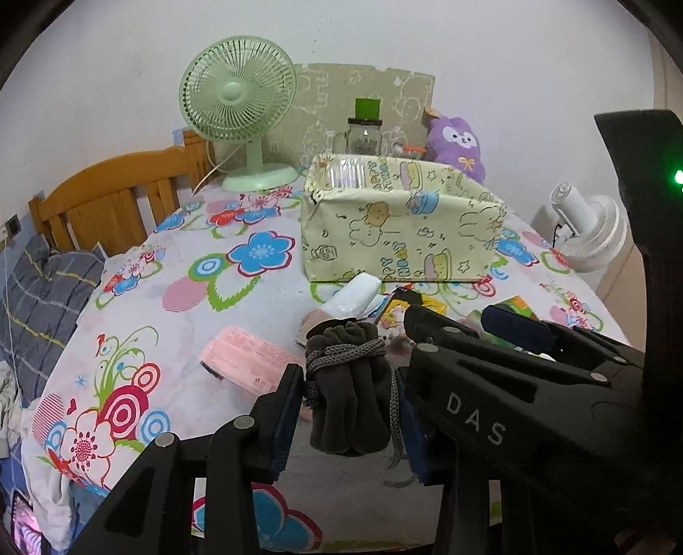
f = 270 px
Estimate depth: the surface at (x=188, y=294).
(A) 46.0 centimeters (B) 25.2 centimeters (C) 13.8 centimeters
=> (B) 25.2 centimeters
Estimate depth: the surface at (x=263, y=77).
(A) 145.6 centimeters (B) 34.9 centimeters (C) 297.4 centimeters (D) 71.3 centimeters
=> (B) 34.9 centimeters
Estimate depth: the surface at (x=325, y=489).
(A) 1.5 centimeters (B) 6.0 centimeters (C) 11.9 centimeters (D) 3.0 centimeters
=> (C) 11.9 centimeters
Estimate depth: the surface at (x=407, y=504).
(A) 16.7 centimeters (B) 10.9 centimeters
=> (B) 10.9 centimeters
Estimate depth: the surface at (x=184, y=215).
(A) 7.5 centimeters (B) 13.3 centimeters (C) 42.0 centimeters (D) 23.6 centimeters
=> (C) 42.0 centimeters
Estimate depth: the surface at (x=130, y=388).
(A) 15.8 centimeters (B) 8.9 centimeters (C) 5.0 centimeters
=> (A) 15.8 centimeters
